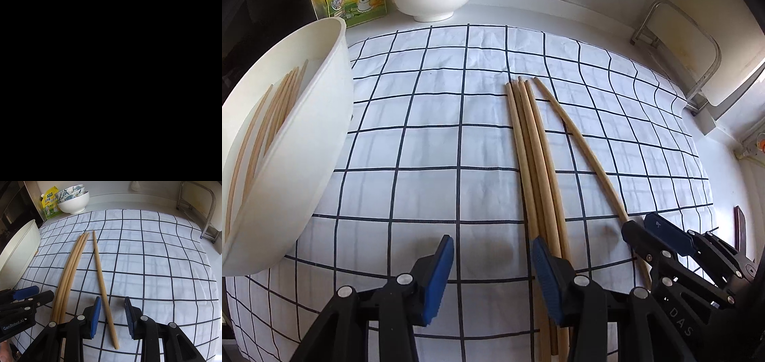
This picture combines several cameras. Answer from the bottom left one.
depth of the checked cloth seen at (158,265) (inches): 5.7
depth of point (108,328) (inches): 4.2
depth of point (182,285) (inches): 4.7
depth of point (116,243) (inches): 7.3
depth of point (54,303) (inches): 5.3
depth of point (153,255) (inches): 6.2
